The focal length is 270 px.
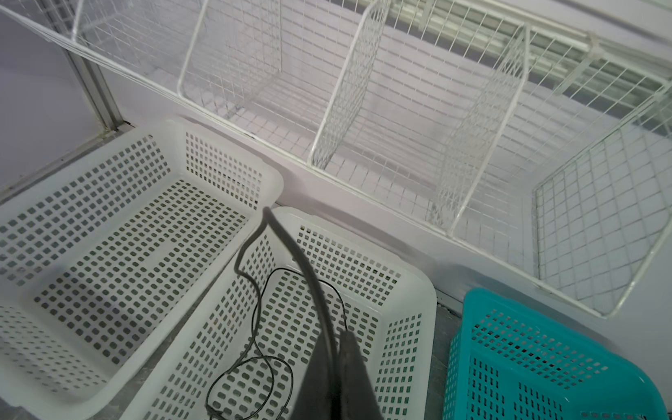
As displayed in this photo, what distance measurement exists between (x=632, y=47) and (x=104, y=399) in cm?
52.5

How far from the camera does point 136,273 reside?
41.6cm

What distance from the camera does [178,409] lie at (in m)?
0.311

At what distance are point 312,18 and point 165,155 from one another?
36.4 cm

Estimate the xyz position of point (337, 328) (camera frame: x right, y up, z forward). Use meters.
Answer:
(0.003, -0.168, 0.430)

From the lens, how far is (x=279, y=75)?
0.357m

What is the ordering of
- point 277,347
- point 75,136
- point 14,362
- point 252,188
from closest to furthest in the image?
point 14,362 → point 277,347 → point 252,188 → point 75,136

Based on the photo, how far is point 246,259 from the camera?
36.4 centimetres

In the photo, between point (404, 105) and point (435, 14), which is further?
point (404, 105)

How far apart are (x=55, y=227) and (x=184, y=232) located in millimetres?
160

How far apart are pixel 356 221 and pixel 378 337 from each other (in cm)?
17.9

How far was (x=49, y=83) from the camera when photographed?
1.571 ft

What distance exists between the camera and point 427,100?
30.4cm

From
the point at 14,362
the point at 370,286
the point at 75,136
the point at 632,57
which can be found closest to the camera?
the point at 632,57

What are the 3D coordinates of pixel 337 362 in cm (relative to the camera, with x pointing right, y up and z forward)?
(0.0, -3.9, 7.7)

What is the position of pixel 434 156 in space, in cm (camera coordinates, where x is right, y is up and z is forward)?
(12.7, 6.6, 35.2)

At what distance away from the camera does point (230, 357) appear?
377 mm

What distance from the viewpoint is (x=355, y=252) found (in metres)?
0.406

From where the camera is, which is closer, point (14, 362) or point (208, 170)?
point (14, 362)

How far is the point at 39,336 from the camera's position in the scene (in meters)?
0.329

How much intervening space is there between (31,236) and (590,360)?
0.773m

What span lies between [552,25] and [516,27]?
0.026 meters

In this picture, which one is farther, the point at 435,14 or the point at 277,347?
the point at 277,347
